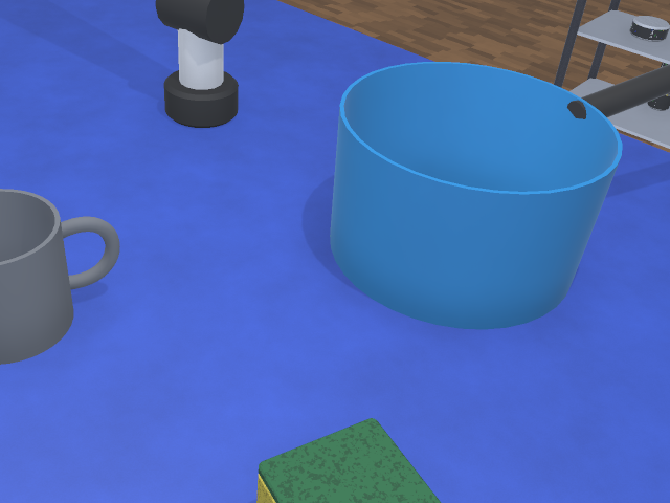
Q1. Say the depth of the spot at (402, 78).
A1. 62.7 centimeters.

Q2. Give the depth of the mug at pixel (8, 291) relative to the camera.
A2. 44.9 centimeters.

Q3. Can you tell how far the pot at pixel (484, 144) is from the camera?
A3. 66.9 centimeters.

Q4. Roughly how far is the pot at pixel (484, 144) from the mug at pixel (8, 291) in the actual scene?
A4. 40.6 centimeters.

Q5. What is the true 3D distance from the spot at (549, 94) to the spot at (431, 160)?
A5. 11.6 centimeters.

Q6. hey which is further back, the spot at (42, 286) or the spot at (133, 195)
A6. The spot at (133, 195).

